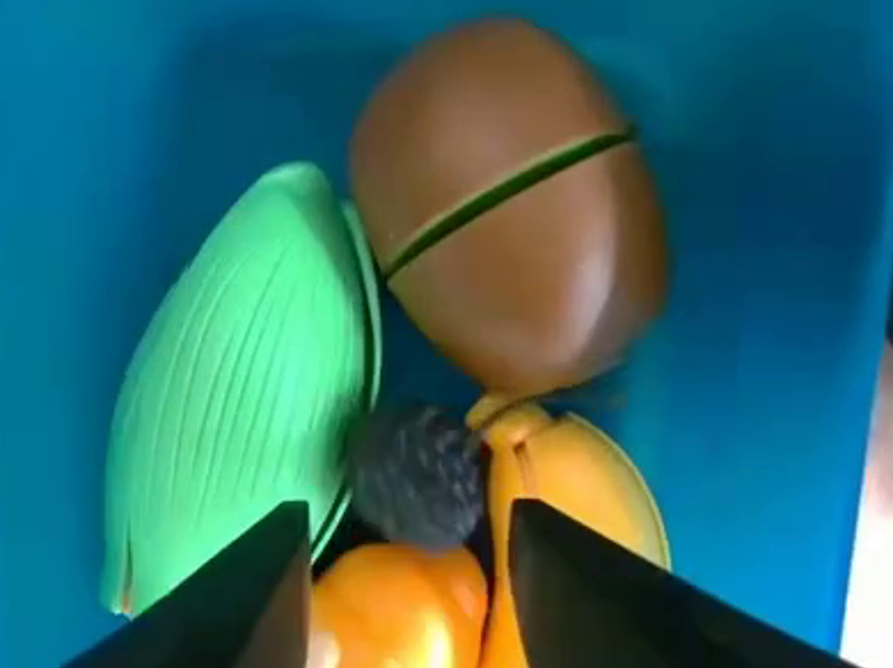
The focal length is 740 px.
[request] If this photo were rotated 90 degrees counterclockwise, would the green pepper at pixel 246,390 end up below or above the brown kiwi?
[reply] below
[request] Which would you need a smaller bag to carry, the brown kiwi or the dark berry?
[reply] the dark berry
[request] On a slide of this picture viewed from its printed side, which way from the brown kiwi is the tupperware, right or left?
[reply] left
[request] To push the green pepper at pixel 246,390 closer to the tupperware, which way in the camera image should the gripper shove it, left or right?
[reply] left
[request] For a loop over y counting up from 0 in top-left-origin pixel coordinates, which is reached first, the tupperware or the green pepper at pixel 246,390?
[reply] the tupperware
